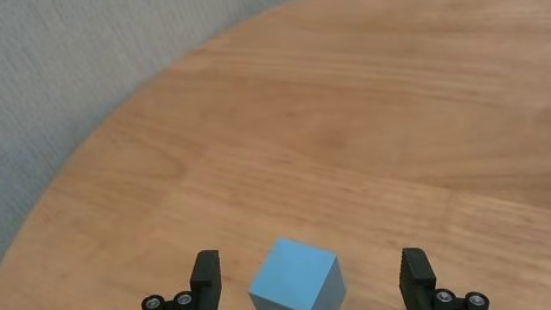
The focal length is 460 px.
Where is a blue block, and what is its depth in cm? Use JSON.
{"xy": [298, 291], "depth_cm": 19.0}
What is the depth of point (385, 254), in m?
0.228
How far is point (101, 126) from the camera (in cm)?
37.6
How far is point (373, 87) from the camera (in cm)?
33.1
